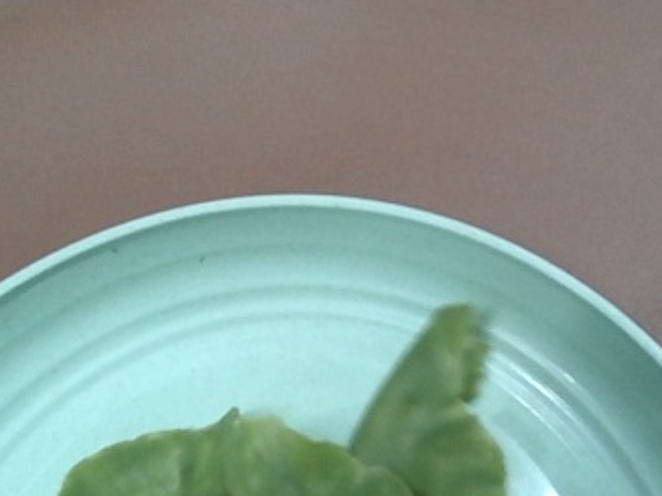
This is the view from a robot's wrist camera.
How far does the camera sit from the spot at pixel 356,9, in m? about 0.266 meters
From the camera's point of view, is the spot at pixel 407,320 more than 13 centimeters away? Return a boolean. true
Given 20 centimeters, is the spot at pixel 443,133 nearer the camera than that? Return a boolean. false
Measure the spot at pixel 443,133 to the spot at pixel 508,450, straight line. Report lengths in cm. about 10.0 centimeters
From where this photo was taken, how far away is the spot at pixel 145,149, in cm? about 23.6 centimeters
